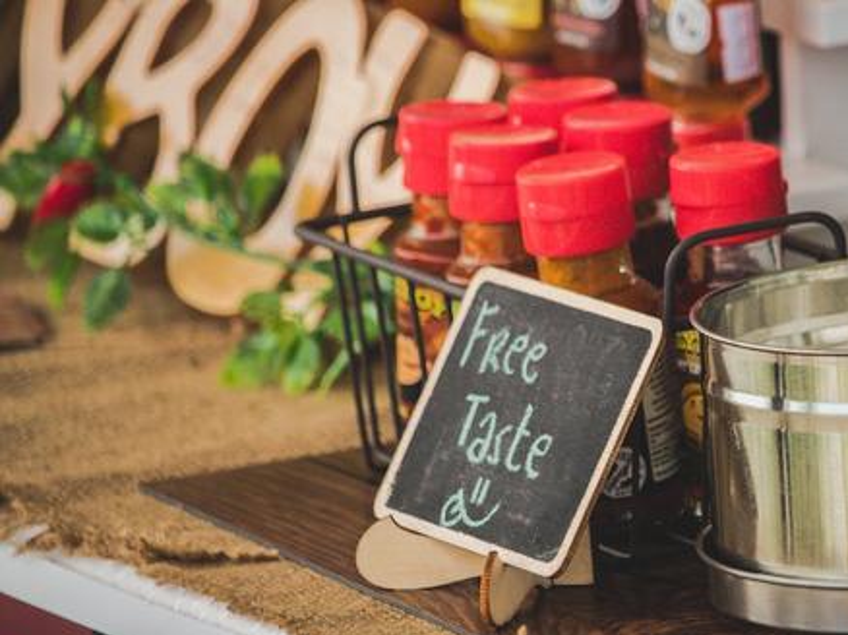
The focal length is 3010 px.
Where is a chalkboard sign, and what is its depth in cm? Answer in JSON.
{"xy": [519, 421], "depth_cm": 102.6}
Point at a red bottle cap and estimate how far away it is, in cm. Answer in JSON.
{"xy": [726, 188], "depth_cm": 103.3}
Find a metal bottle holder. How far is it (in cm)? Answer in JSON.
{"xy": [370, 268], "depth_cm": 118.0}
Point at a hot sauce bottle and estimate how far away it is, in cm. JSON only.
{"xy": [603, 272], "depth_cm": 105.1}
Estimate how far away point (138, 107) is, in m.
1.62
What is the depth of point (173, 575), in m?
1.11
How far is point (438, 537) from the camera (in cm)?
103.9
